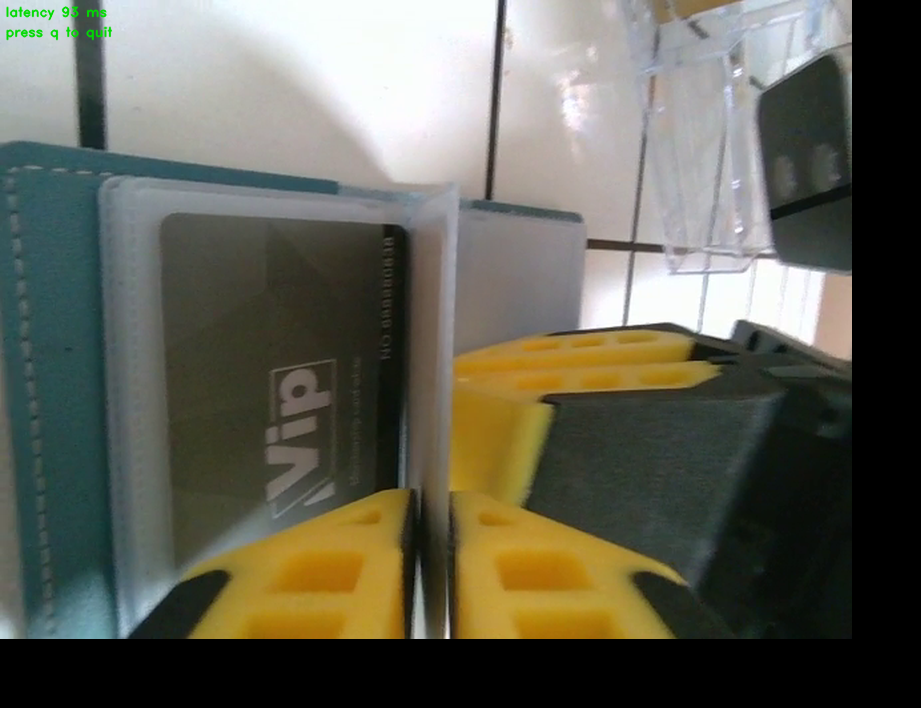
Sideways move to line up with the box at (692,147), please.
Right by 12.6 centimeters
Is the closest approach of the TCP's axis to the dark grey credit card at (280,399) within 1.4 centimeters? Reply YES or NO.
NO
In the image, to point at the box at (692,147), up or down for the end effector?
Up
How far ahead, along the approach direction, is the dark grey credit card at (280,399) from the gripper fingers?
1.4 centimeters
